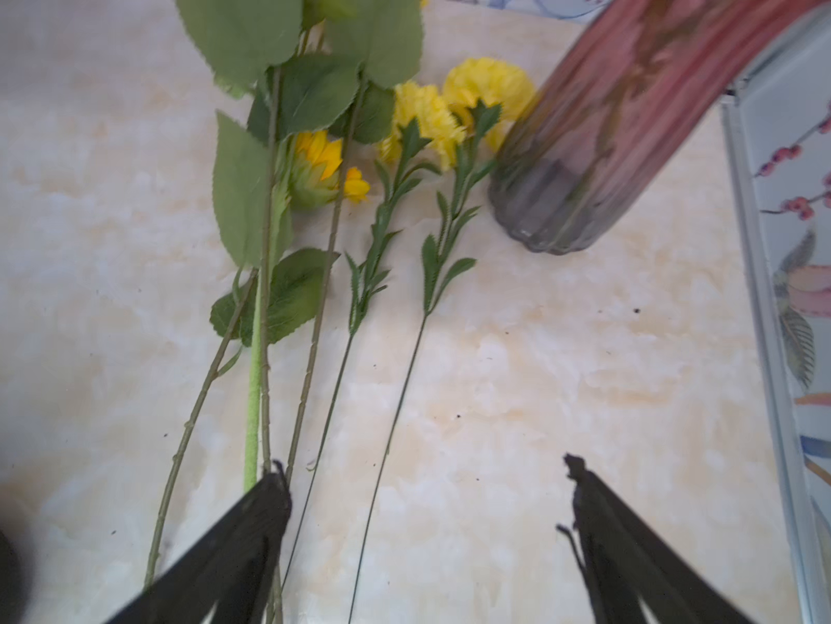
Which way is the stem @ (x=219, y=354), left or right of the gripper jaws?
Left.

how to center the jaws on the yellow pompom flower @ (x=490, y=81)? left or right, up or down, how much
Report lengths in cm.
Right by 4.3 centimeters, up by 10.7 centimeters.

Gripper frame: the pink vase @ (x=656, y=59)'s up/down offset from the tool axis? Report lengths in cm.
Up by 10.8 centimeters.

How much do the fingers need to go left or right to get in line with the pink vase? Report lengths in cm.
Right by 10.3 centimeters.

Tell me how much farther the gripper must advance to line up with the stem @ (x=219, y=354). Report lengths in cm.
Approx. 12.4 centimeters.

how far forward along the tool axis is the pink vase relative to the finger tips
Report lengths in cm.
Approx. 12.6 centimeters.

